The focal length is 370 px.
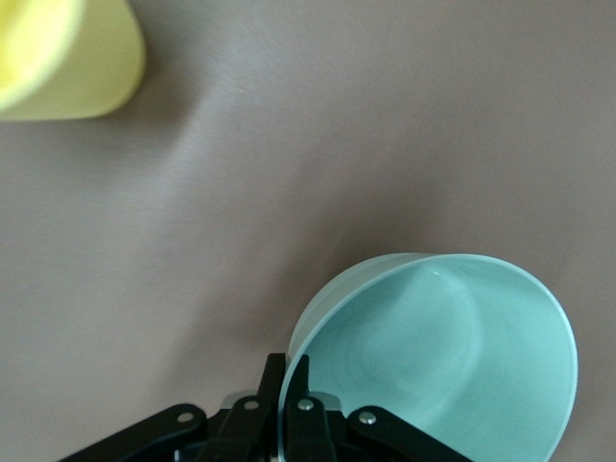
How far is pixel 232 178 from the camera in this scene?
6.83 inches

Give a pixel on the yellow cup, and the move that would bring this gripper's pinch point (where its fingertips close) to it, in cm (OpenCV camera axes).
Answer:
(64,58), offset (-4.9, -10.5, -7.5)

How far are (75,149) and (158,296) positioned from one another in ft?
0.25

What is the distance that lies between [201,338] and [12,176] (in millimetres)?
111

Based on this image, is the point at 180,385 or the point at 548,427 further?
the point at 180,385

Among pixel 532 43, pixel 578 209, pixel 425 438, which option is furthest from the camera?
pixel 578 209

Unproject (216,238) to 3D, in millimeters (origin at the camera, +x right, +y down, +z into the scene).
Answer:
(-45, 1, 178)

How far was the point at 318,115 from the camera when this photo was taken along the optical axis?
173 millimetres

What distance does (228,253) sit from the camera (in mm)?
180

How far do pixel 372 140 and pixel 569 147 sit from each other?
0.11m

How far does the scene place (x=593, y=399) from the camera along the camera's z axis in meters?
0.23

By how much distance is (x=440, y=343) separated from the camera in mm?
198

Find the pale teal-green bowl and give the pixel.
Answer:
(451, 357)

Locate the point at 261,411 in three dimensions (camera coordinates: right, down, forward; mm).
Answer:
(-15, 54, 114)

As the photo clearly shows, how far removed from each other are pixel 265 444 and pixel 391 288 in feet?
0.34

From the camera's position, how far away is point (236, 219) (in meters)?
0.18

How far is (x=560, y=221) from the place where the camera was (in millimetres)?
203

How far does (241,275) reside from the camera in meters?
0.18

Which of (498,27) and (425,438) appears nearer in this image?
(425,438)
